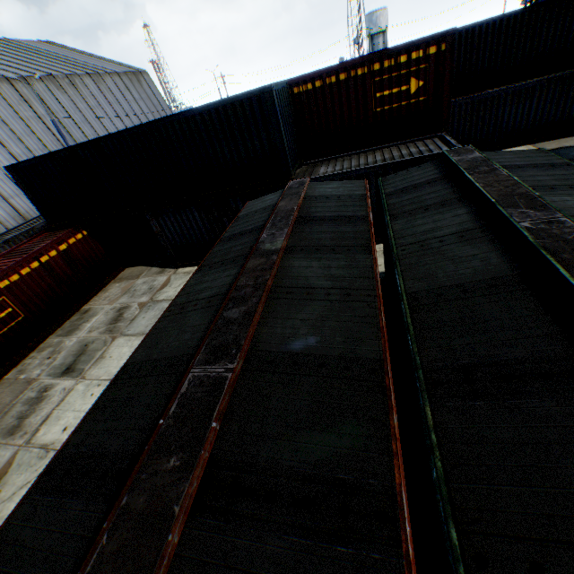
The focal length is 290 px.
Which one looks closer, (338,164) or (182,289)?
(182,289)

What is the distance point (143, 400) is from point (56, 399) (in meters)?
8.22

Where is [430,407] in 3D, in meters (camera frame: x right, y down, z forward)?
(1.17, 0.99, 2.35)

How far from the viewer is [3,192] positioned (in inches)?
777

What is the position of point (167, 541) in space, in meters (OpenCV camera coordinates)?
(-0.73, 1.54, 1.74)

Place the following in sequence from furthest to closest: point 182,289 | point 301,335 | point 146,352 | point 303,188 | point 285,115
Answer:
point 285,115 → point 303,188 → point 182,289 → point 146,352 → point 301,335

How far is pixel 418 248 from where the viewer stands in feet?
13.5

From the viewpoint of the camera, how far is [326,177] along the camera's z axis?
10164 millimetres

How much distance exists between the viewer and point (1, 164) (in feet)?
65.9

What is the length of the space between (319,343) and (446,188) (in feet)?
13.5

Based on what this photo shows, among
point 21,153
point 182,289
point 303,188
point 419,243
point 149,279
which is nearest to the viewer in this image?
point 419,243

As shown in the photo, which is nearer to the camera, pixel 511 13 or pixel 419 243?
pixel 419 243

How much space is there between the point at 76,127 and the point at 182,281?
23.8 metres

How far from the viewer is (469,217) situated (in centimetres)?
424

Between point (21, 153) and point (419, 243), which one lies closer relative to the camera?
point (419, 243)

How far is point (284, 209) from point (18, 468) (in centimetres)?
903

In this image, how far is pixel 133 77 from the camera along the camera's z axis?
3397 centimetres

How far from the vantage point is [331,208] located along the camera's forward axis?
5.94m

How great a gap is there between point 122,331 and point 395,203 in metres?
10.4

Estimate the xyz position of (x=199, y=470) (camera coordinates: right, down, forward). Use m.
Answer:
(-0.62, 1.31, 2.04)

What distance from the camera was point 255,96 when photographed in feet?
29.6

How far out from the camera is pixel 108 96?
3005cm

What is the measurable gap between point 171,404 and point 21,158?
2847 centimetres
